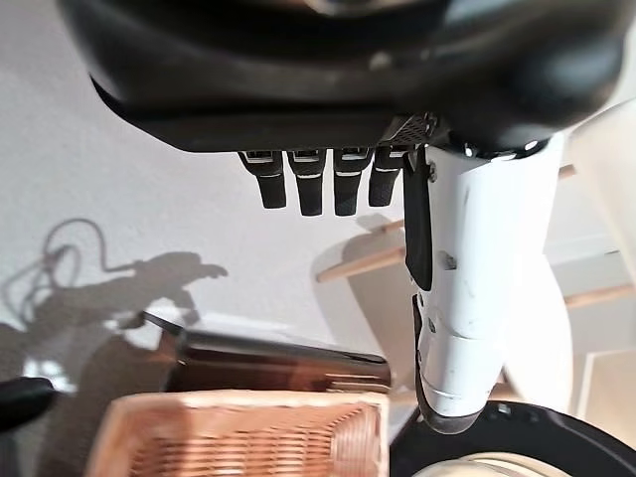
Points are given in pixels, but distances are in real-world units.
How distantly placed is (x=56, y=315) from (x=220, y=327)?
0.253m

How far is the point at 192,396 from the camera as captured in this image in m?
0.224

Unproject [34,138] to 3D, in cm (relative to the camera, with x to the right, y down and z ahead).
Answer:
(-49.6, -16.2, 54.6)

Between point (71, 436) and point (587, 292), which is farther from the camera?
point (587, 292)

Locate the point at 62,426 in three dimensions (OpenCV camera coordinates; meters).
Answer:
(-0.375, 0.274, 0.455)

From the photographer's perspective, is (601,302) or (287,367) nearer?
(287,367)

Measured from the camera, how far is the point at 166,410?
0.227 m

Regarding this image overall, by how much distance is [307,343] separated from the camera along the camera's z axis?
2.410 ft

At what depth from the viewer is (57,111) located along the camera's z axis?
1.907 ft

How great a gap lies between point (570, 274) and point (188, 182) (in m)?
1.446

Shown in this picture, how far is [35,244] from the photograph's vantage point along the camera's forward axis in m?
0.501

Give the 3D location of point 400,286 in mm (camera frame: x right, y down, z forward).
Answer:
(232, 165, 1003)

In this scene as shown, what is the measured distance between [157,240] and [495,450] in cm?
61.9

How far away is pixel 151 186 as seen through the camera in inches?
25.19

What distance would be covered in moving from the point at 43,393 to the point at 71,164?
36.8 cm

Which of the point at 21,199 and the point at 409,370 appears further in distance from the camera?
the point at 409,370

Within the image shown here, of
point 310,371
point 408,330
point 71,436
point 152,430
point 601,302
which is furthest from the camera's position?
point 408,330

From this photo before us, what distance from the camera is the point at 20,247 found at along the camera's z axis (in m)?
0.489

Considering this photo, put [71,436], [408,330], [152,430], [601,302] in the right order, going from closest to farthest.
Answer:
[152,430] → [71,436] → [601,302] → [408,330]

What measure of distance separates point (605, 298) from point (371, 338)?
518 millimetres

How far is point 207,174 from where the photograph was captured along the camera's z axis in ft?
2.388

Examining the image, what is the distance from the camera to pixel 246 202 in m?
0.766

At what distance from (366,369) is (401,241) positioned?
0.751 m
